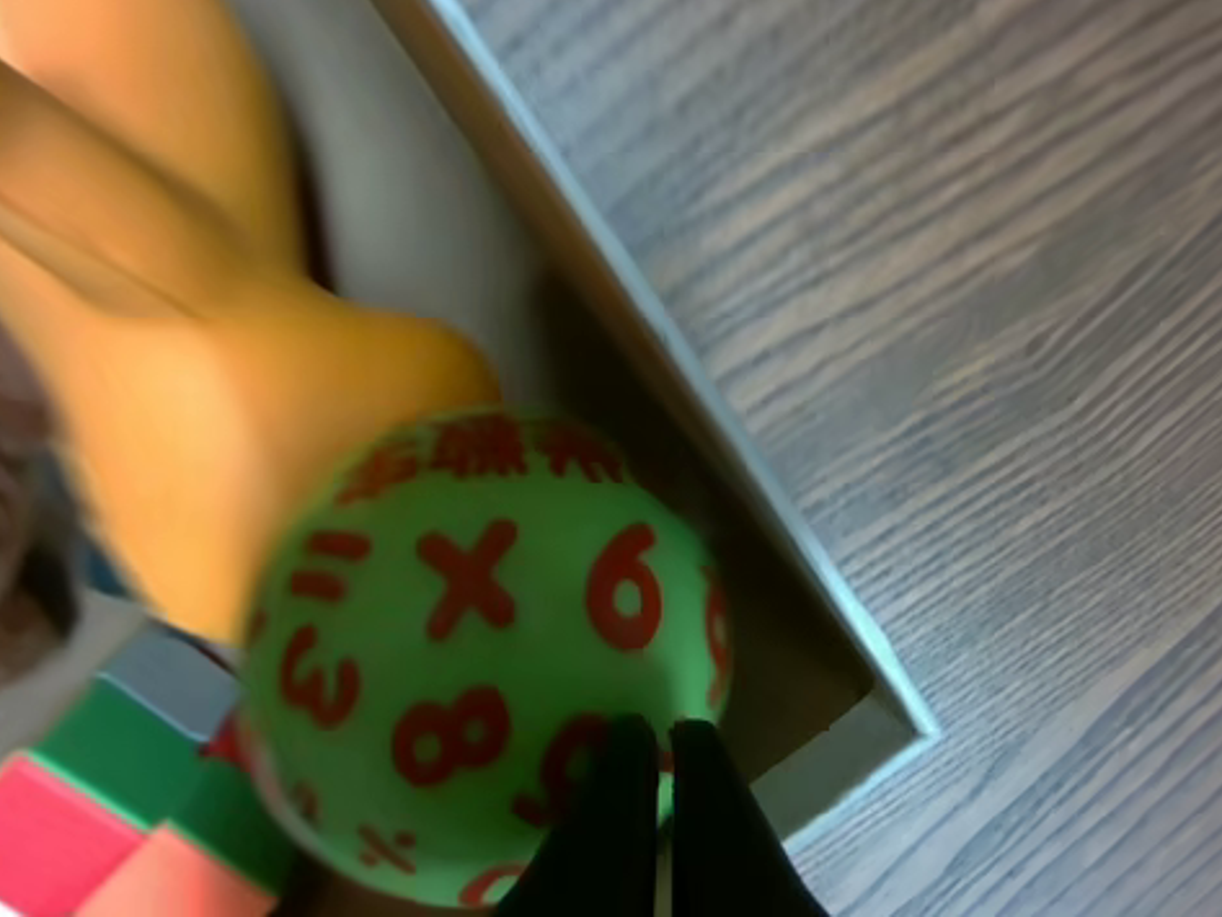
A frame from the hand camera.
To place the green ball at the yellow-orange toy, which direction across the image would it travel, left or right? Left
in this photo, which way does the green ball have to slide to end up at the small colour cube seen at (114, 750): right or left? Left
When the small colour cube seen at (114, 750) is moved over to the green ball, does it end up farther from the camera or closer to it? Closer
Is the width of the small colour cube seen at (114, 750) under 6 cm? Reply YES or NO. YES
